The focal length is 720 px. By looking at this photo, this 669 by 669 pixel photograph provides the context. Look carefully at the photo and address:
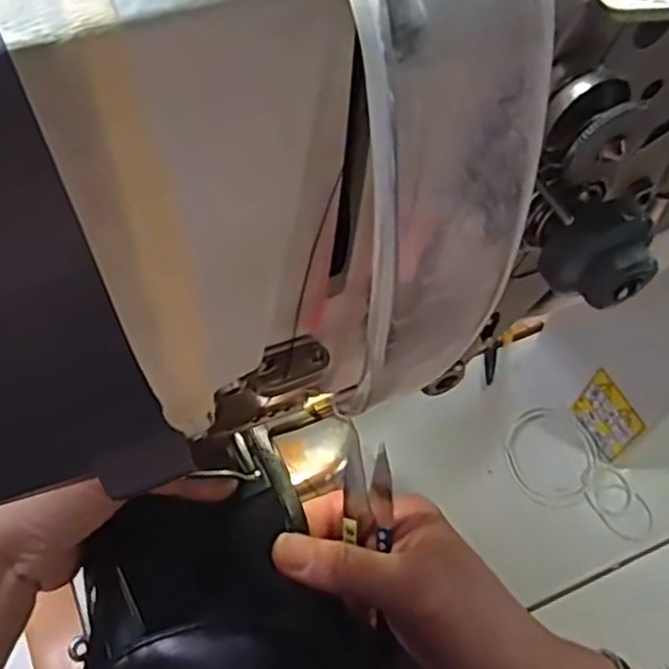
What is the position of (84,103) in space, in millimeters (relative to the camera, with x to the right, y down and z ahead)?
(-35, -32, 101)

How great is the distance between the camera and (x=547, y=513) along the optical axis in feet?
1.639

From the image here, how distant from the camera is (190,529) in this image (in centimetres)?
28.1

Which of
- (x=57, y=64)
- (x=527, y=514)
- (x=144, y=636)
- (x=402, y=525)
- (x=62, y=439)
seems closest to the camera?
(x=57, y=64)

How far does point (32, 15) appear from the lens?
94 mm

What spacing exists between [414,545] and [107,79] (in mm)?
234

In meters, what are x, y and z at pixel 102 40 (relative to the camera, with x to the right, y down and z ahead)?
(-0.031, -0.039, 0.097)

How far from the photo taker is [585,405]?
0.521 metres

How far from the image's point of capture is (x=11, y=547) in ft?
0.839

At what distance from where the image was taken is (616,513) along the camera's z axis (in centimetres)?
49.4

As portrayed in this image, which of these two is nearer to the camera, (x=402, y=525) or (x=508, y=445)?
(x=402, y=525)

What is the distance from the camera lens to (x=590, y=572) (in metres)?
0.482

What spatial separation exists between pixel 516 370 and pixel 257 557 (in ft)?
1.082

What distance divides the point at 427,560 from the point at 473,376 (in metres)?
0.278

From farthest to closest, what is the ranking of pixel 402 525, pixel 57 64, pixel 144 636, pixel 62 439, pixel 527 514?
pixel 527 514 → pixel 402 525 → pixel 144 636 → pixel 62 439 → pixel 57 64

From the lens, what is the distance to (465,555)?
0.970ft

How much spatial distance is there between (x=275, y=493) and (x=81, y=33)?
23.4 cm

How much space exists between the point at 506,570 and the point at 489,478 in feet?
0.216

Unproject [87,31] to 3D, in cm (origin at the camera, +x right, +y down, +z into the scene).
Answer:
(-3.3, -4.0, 9.6)

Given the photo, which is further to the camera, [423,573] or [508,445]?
[508,445]

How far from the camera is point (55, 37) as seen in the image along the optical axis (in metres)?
0.094

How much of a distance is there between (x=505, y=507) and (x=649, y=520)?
0.312 ft

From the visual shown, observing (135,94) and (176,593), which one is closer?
(135,94)
